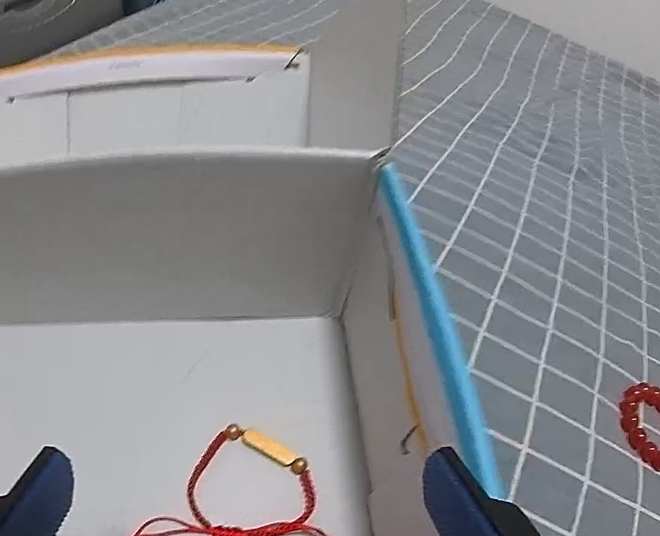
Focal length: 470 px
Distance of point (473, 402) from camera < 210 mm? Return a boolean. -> true
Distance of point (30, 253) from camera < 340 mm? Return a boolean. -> true
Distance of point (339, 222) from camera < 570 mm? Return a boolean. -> true
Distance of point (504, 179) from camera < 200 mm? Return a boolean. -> false
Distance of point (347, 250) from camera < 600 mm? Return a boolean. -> true
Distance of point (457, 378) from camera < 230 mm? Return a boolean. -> true
